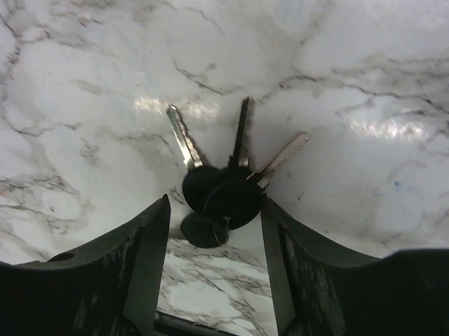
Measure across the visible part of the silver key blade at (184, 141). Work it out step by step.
Real size ≈ 3.5 cm
Opposite edges: (169, 105), (196, 167)
Apparent size = √((196 - 169)² + (167 - 105)²) = 68 px
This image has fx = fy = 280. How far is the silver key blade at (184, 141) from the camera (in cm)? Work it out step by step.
Depth = focal length × real size / apparent size = 280 × 3.5 / 68 = 14.4 cm
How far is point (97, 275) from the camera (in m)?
0.066
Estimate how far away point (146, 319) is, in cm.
10.5
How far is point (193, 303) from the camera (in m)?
0.212
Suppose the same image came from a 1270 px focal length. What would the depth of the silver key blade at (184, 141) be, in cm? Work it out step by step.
Depth = focal length × real size / apparent size = 1270 × 3.5 / 68 = 65.4 cm
